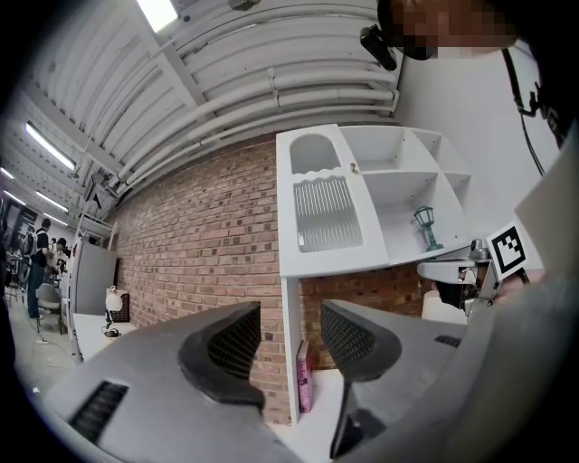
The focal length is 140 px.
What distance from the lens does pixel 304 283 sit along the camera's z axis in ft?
2.11

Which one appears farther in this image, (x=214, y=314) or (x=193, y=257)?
(x=193, y=257)

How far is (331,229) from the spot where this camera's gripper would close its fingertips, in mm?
305

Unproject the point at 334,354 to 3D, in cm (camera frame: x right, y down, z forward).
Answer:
(3.7, 10.3, 8.7)

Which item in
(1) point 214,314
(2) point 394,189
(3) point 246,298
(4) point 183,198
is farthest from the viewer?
(4) point 183,198

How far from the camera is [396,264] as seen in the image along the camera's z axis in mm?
323

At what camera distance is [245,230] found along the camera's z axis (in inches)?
32.00

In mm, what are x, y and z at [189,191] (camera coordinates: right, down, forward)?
(-922, -368, 1078)

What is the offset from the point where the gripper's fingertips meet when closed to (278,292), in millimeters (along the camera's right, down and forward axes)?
(-63, 260, 545)

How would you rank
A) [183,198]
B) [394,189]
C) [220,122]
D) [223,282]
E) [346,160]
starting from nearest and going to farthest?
1. [346,160]
2. [394,189]
3. [223,282]
4. [220,122]
5. [183,198]

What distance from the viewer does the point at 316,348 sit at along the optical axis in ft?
1.71

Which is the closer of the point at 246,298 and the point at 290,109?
the point at 246,298

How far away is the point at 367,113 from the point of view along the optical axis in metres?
1.03

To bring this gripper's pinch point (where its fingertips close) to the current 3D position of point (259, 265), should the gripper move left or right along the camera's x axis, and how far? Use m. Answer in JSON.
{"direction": "left", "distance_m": 0.170}

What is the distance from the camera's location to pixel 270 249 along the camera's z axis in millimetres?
742

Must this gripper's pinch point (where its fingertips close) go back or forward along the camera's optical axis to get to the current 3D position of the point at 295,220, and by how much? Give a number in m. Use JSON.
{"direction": "forward", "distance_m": 0.302}

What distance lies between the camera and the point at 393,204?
61.2 cm

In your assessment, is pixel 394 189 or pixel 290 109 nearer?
pixel 394 189

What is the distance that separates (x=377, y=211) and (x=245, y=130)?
4.578 feet

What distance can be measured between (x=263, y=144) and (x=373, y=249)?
47.83 inches

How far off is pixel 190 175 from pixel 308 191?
1366mm

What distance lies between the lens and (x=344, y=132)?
22.36 inches

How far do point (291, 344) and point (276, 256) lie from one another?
1.465 ft

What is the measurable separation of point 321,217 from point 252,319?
1.158ft

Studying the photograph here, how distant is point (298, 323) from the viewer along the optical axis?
18.47 inches

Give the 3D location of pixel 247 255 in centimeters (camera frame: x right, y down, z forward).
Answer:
(-23.7, 14.1, 75.4)

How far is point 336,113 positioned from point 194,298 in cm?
193.1
